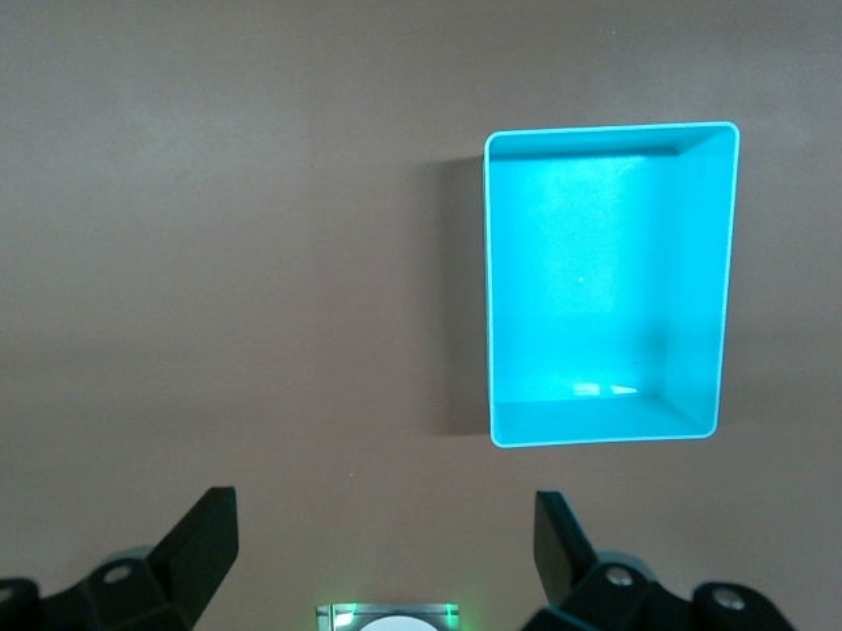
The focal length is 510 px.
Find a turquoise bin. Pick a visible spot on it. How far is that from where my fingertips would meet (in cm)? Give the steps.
Where the fingertips would meet: pixel (390, 502), depth ~ 16.4 cm
Turquoise bin: pixel (609, 220), depth ~ 59.4 cm
Forward = object depth - fingertip depth = 59.4 - 16.4 = 43.0 cm
Right of the fingertips ~ 22.8 cm
Down from the fingertips ~ -17.4 cm
Total distance = sqrt(forward**2 + right**2 + down**2) = sqrt(43.0**2 + 22.8**2 + (-17.4)**2) = 51.7 cm
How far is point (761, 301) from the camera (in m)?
0.61
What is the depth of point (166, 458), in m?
0.65
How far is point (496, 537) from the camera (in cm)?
67.6
